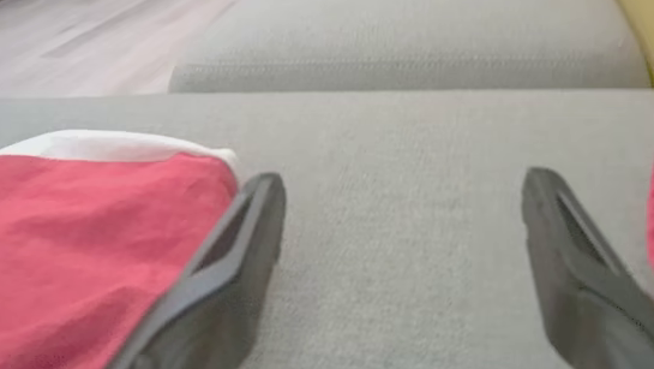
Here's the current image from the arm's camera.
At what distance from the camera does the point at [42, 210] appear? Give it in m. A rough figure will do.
0.25 m
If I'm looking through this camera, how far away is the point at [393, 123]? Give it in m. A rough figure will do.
0.39 m
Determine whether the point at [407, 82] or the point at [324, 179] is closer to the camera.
the point at [324, 179]
